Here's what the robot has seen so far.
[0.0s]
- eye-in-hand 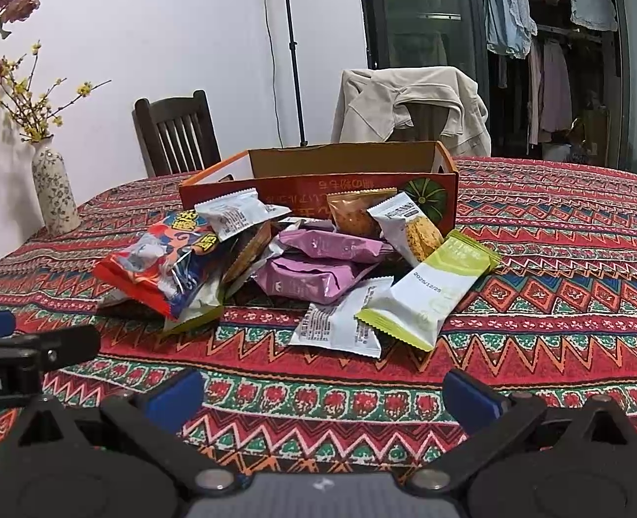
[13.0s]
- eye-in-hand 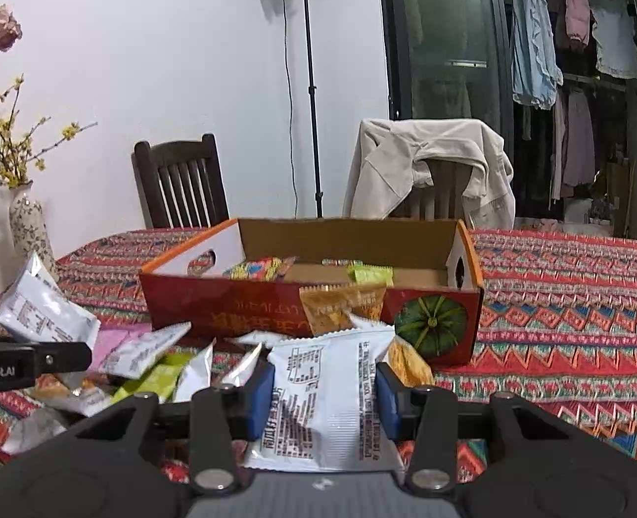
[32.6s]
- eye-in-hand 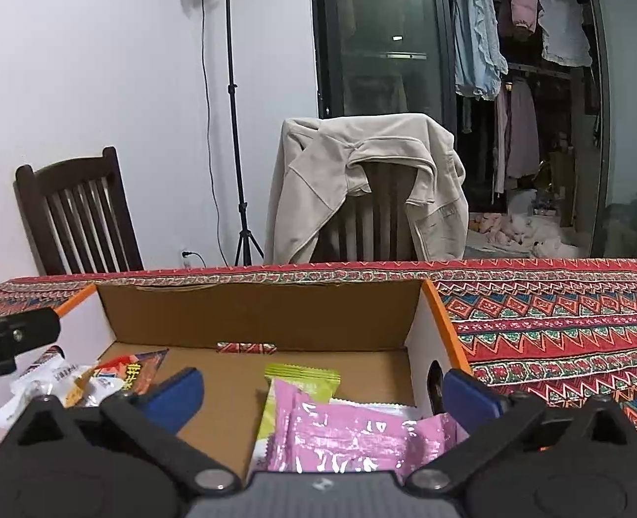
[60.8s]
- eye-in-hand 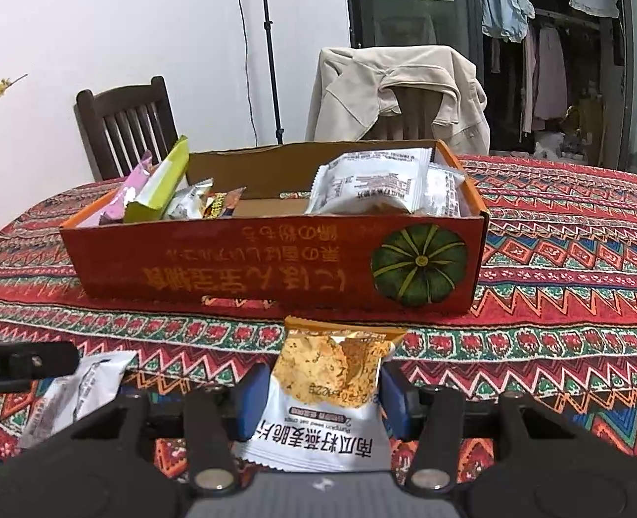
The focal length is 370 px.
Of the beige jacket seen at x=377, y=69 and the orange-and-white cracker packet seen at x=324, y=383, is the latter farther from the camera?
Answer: Nope
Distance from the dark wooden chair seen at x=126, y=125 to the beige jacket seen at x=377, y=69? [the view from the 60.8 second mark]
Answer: 753 millimeters
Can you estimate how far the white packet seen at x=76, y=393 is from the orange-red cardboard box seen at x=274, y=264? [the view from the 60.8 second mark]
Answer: 145 millimeters
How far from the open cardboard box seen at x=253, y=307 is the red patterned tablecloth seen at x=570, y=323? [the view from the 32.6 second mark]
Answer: 330 millimeters
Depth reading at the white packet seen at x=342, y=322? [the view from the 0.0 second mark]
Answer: 240 millimeters
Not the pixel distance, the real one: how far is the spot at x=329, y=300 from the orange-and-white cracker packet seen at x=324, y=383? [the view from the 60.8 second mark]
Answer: 106 millimeters
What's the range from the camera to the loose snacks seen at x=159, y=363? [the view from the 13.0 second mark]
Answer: 271 millimeters
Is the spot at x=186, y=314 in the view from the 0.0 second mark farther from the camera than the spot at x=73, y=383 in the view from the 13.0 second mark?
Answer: Yep
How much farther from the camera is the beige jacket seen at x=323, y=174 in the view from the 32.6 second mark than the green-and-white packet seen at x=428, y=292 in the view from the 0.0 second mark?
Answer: 747 millimeters
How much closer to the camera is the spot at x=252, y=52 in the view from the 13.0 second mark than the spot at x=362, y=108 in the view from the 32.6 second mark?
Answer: 288 millimeters
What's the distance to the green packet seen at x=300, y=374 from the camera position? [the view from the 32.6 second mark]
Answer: 259 millimeters
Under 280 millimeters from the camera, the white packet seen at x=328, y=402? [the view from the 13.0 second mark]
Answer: Yep
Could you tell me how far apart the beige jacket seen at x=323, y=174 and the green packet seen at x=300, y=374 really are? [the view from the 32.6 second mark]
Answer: 802 millimeters
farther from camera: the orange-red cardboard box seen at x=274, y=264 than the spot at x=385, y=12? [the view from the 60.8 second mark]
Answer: Nope
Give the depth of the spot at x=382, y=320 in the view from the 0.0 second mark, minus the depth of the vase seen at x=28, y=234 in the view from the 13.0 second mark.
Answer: -249 millimeters
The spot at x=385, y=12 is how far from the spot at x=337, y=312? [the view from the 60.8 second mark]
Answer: 1946 millimeters
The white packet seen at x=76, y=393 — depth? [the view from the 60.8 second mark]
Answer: 161 millimeters
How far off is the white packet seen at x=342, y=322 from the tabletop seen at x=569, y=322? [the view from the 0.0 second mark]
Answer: 174 millimeters
